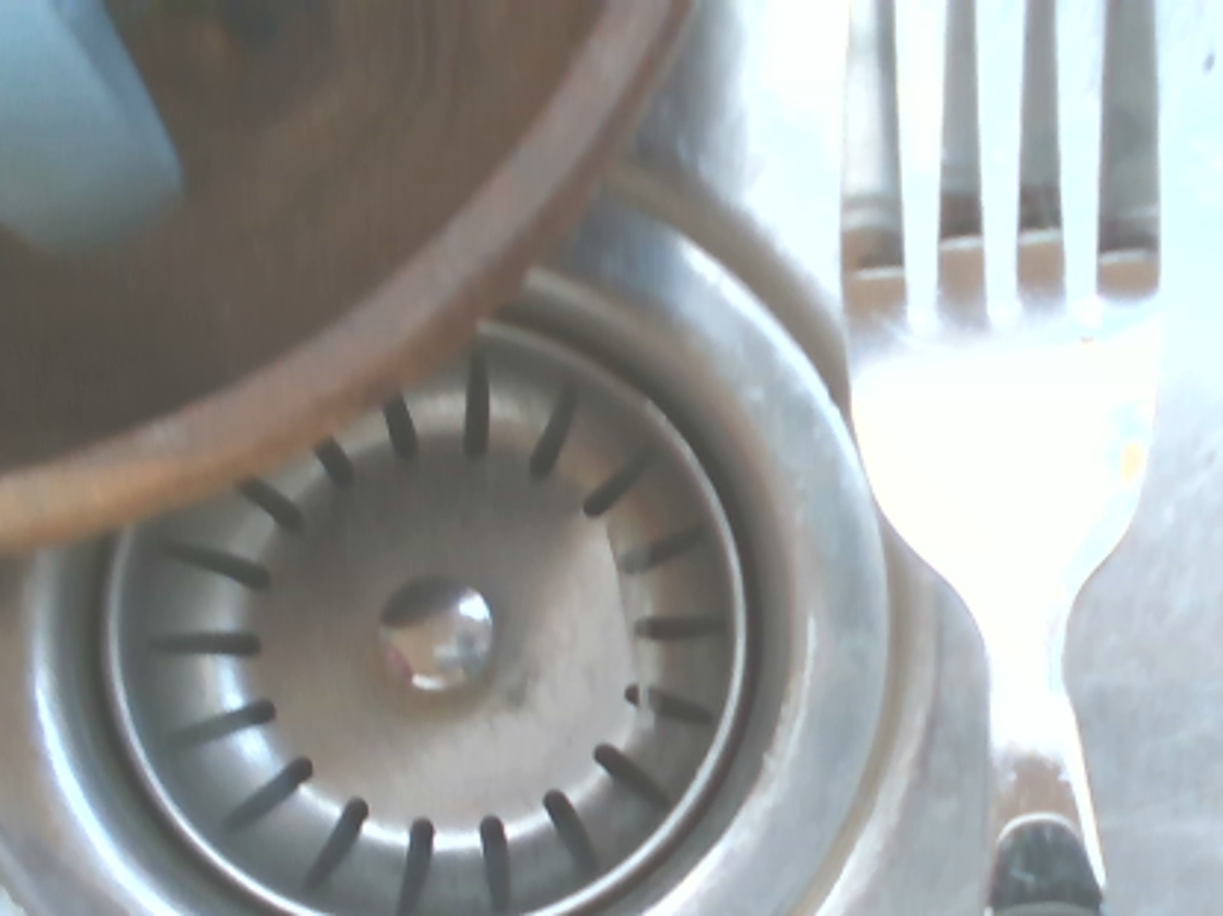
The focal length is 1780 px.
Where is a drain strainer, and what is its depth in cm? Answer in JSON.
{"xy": [425, 675], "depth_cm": 22.6}
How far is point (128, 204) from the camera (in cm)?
13.5
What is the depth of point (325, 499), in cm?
22.5
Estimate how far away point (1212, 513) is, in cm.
20.1
